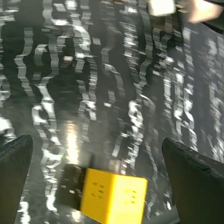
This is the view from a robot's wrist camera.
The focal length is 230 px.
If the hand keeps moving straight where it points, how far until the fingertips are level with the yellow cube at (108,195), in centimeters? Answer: 1.4 centimeters
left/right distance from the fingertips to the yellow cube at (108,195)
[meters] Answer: right by 0.011 meters
